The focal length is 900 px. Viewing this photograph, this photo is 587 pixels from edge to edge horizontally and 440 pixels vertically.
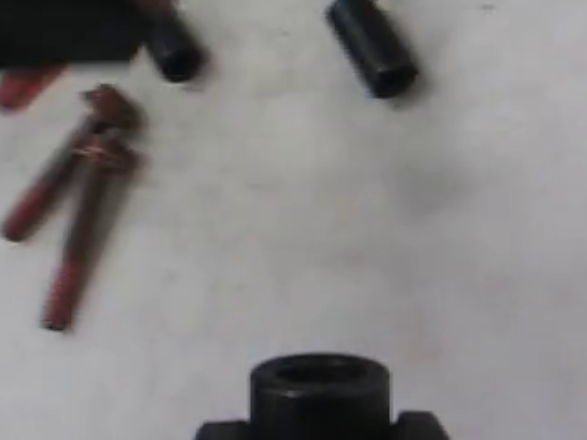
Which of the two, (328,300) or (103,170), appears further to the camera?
(103,170)

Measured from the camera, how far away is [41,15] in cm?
20.6

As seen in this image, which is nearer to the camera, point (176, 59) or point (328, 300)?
point (328, 300)

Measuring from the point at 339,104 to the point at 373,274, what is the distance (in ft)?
0.199

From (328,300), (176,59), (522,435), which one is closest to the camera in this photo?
(522,435)

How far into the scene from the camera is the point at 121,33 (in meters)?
0.222

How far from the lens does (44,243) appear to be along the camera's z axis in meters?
0.346

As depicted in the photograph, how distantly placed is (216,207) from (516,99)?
10.8 cm

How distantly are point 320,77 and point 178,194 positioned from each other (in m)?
0.066

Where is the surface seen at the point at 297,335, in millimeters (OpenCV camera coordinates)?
(1, 37, 286)

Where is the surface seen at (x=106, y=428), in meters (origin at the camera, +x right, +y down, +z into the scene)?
(-0.064, 0.072, 0.311)

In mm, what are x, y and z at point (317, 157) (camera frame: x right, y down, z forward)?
(8, -21, 299)

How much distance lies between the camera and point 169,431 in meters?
0.299

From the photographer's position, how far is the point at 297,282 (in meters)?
0.291

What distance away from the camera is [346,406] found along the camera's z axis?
101 millimetres

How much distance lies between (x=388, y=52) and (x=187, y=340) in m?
0.117

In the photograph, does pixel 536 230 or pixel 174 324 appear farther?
pixel 174 324

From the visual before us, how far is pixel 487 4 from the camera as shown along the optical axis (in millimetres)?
285

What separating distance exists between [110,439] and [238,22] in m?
0.154

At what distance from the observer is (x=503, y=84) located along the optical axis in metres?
0.275

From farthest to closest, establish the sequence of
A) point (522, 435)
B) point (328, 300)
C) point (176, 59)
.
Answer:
point (176, 59)
point (328, 300)
point (522, 435)

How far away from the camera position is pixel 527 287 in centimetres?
25.6

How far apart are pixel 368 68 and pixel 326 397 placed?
19.7 cm
